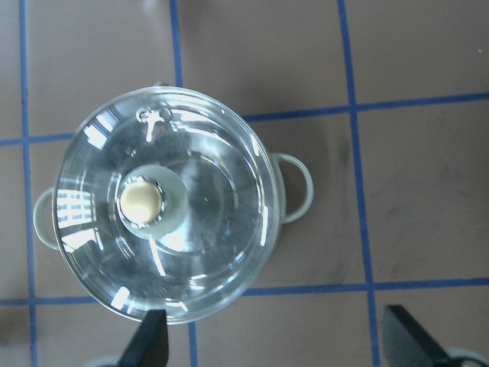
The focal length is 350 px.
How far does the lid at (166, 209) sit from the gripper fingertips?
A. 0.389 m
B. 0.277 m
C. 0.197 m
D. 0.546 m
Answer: C
